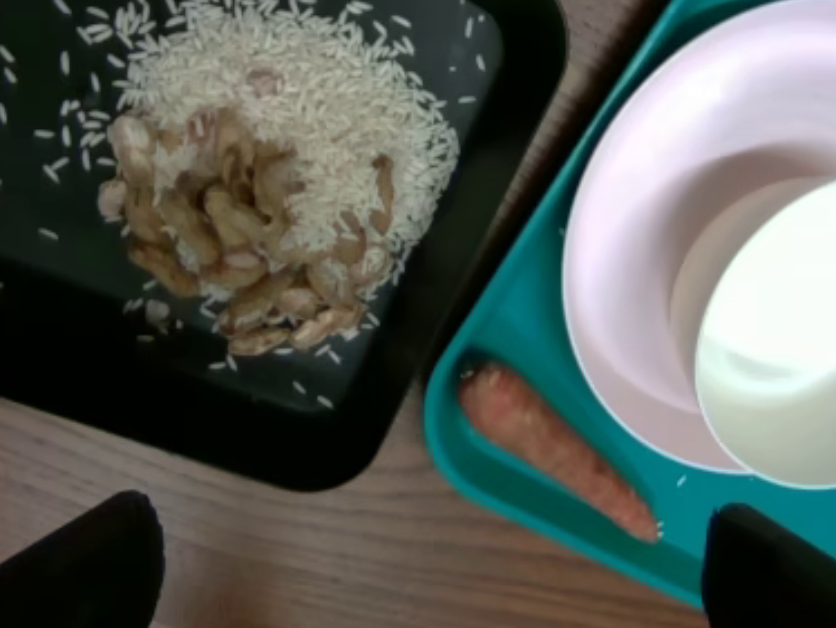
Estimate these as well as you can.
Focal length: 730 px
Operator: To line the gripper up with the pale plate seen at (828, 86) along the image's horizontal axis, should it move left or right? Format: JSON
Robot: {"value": "right"}
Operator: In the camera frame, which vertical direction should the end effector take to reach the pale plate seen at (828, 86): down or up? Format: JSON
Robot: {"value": "up"}
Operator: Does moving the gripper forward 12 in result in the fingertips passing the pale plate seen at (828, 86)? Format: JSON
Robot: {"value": true}
